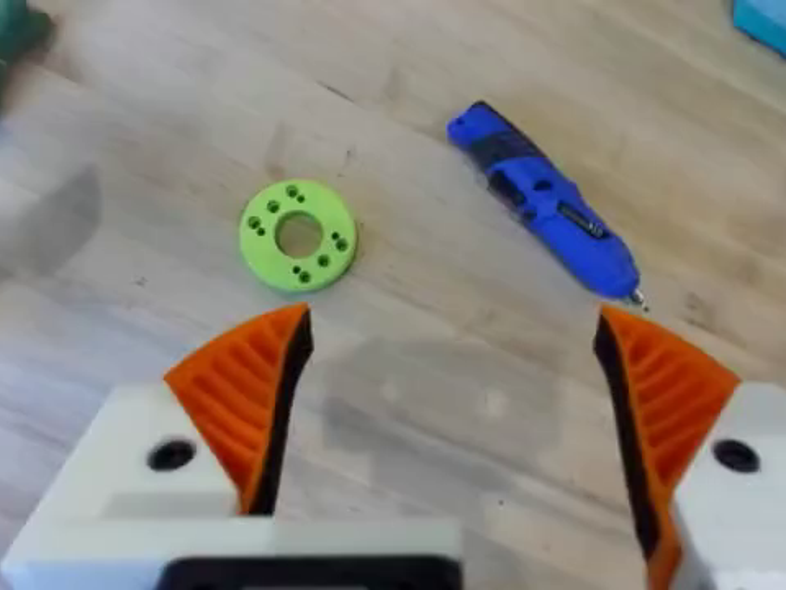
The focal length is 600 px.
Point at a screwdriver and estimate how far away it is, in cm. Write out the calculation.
Pixel: (542, 202)
Endpoints: (461, 112), (647, 311)
Apparent size = sqrt((647 - 461)^2 + (311 - 112)^2) = 272 px
Actual size: about 24.2 cm
Distance from the camera = focal length * actual size / apparent size = 600 * 24.2 / 272 = 53.4 cm
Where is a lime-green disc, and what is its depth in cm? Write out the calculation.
Pixel: (298, 233)
Endpoints: (239, 235), (356, 235)
Apparent size = 356 - 239 = 117 px
Actual size: about 9.1 cm
Distance from the camera = focal length * actual size / apparent size = 600 * 9.1 / 117 = 46.7 cm
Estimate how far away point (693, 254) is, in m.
0.555
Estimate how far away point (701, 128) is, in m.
0.569
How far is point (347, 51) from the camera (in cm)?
51.8
